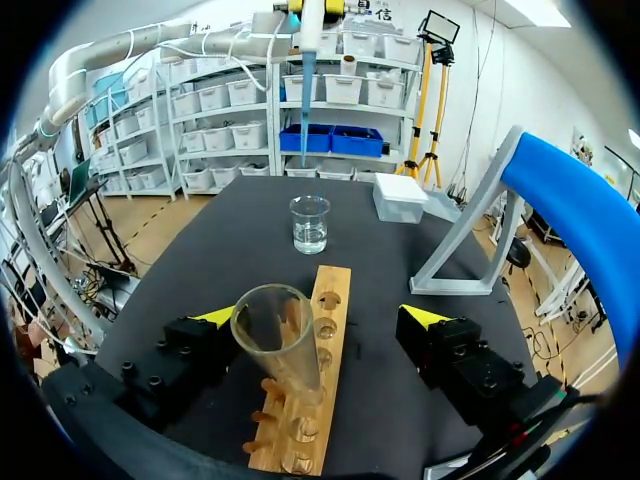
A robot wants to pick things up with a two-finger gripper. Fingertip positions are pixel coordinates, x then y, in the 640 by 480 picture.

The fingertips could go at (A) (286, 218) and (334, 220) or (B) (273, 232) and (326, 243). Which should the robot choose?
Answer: A

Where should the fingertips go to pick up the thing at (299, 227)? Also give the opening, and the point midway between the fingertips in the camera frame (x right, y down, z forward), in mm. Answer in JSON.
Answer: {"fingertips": [[285, 221], [335, 220]], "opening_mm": 85, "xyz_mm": [-23, -21, 354]}

